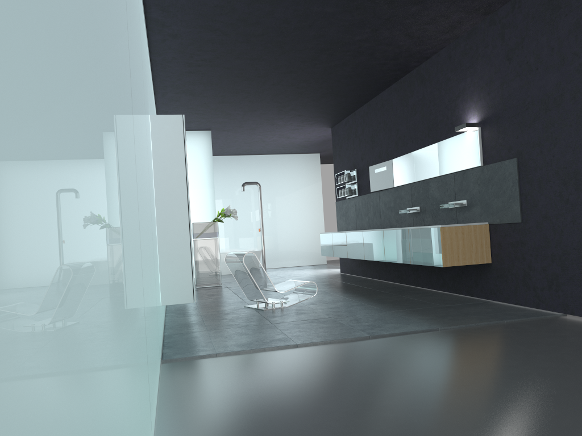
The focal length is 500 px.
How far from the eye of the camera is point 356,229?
11.7 meters

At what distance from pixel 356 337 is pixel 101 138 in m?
4.19

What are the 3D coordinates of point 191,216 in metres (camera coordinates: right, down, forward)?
(-2.42, -0.32, 12.28)

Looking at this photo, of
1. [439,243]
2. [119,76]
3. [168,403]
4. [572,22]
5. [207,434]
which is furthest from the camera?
[439,243]

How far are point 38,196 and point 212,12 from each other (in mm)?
5960

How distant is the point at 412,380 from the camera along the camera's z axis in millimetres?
3639

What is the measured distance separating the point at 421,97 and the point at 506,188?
8.87 ft

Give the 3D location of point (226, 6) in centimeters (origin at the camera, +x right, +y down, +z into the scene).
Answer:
(-75, -259, 587)

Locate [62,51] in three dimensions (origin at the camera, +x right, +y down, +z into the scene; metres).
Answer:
(-0.39, -0.31, 0.87)

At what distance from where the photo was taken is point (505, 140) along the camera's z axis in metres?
6.44

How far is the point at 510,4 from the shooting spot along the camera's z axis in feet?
20.3

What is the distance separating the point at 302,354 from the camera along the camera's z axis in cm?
462

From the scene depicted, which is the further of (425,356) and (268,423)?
(425,356)

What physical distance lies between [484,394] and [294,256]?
13.6 metres

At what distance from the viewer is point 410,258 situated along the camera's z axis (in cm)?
757

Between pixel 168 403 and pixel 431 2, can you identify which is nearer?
pixel 168 403

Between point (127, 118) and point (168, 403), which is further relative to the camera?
point (168, 403)

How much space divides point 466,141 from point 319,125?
5912 mm

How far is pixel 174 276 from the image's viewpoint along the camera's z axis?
5.85 m

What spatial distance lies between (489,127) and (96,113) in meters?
6.40

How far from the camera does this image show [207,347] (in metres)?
5.07

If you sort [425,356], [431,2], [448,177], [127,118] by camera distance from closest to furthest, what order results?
[127,118] < [425,356] < [431,2] < [448,177]

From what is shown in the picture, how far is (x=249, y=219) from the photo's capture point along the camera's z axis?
16.5 meters
